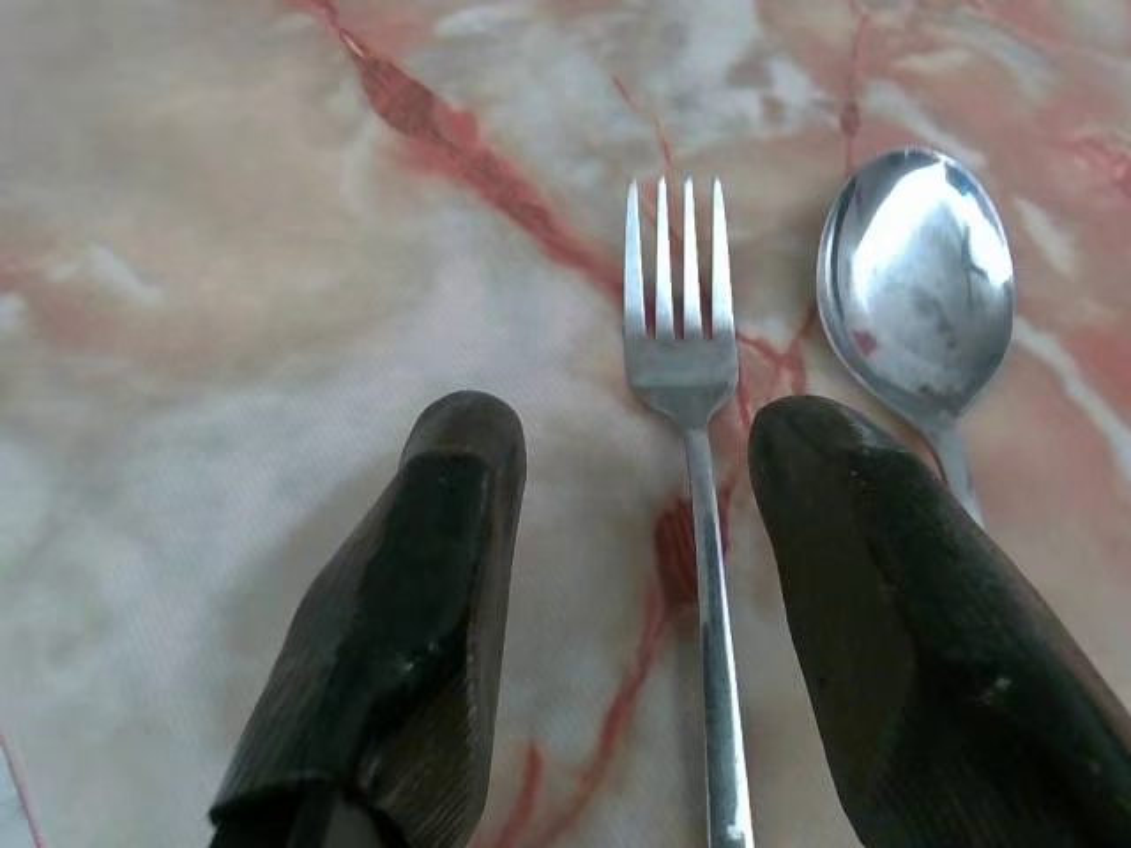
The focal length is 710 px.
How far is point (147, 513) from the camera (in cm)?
13.3
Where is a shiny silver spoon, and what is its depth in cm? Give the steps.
Location: (916, 283)
Edge pixels: (820, 313), (1007, 343)
Size in pixels = √((1007 − 820)² + (343 − 313)²) = 189 px
Actual size ≈ 3.6 cm
Depth = focal length × actual size / size in pixels = 710 × 3.6 / 189 = 13.5 cm
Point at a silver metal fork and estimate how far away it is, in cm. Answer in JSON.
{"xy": [691, 442], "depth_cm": 13.5}
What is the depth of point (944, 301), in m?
0.141
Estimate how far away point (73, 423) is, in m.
0.145
